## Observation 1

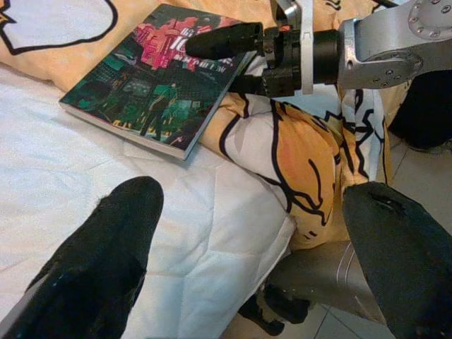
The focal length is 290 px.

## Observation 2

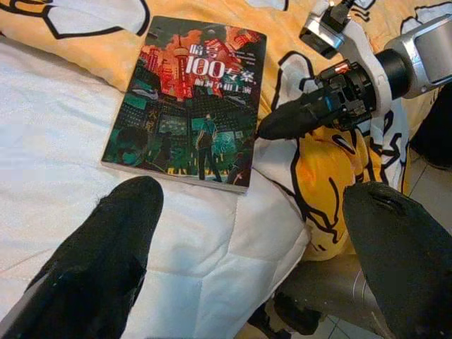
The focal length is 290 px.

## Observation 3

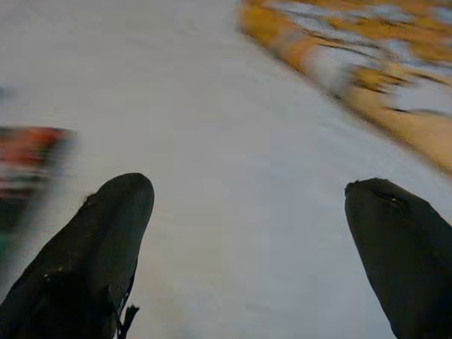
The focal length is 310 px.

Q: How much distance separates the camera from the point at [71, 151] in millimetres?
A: The depth of the point at [71, 151] is 353 mm.
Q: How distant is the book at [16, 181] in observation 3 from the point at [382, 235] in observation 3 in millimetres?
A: The distance of the point at [382, 235] in observation 3 from the book at [16, 181] in observation 3 is about 336 mm.
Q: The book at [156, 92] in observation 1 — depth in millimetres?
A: The distance between the camera and the book at [156, 92] in observation 1 comes out to 294 mm.
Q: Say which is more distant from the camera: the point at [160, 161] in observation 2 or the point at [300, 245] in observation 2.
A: In terms of distance to the camera, between the point at [160, 161] in observation 2 and the point at [300, 245] in observation 2 the larger belongs to the point at [300, 245] in observation 2.
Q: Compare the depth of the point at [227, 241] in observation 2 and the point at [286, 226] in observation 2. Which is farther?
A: For the point at [227, 241] in observation 2 versus the point at [286, 226] in observation 2, the deeper object is the point at [286, 226] in observation 2.
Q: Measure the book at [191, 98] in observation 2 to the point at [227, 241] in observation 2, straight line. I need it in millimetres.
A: The Euclidean distance from the book at [191, 98] in observation 2 to the point at [227, 241] in observation 2 measures 149 mm.
